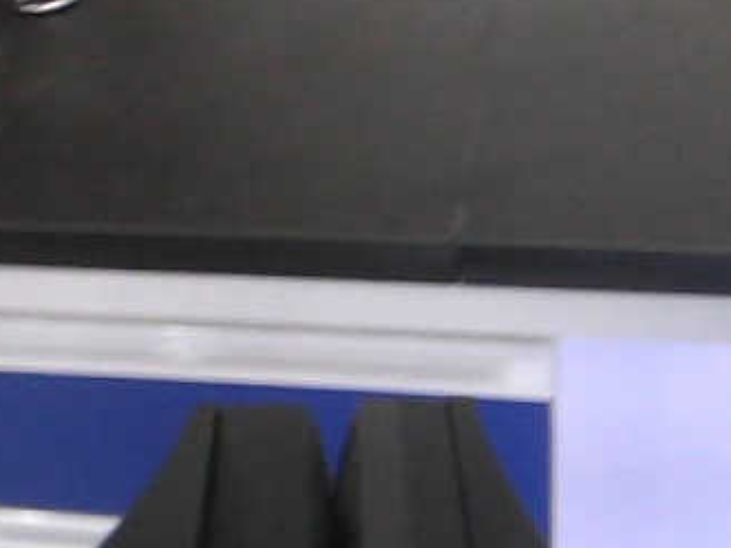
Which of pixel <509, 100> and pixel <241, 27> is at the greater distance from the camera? Pixel <241, 27>
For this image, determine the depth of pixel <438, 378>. 56.1 centimeters
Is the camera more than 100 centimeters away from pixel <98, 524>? No
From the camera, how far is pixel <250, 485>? 10.7 centimeters
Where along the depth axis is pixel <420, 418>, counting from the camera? 11.6 centimeters
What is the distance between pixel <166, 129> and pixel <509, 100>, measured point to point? 19.6 centimeters
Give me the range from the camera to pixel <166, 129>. 61.6 centimeters
